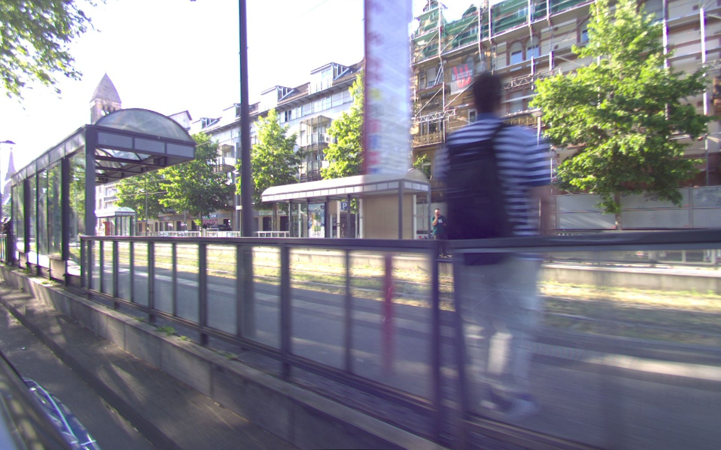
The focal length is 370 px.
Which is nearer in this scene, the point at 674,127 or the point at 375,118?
the point at 375,118

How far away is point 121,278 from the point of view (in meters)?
7.95

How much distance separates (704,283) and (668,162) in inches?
516

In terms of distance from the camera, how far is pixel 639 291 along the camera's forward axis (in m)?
7.47

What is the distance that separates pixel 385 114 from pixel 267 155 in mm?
34146

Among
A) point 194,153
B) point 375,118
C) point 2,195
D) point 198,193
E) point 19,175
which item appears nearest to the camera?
point 375,118

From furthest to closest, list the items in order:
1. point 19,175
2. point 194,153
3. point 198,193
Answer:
point 198,193 > point 19,175 > point 194,153

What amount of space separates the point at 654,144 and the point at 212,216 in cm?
5034

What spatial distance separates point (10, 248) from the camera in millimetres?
11449

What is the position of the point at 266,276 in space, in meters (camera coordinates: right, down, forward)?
(-2.58, 1.50, 10.88)

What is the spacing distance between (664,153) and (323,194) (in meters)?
16.2

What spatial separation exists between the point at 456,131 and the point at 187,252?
901 inches

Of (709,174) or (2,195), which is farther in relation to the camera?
(709,174)

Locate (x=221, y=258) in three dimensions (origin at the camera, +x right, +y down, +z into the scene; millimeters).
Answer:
(-6265, 1609, 17606)

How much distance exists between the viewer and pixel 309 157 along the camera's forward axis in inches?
1455

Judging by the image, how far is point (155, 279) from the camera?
7.69 m

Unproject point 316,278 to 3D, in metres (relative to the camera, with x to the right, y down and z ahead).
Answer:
(-1.04, 1.41, 10.03)

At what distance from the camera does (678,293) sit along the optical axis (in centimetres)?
745

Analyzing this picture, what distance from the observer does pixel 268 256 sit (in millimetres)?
16926

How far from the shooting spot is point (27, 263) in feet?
31.5

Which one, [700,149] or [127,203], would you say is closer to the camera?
[700,149]

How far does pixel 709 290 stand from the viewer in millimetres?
7458

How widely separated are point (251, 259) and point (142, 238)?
1396cm
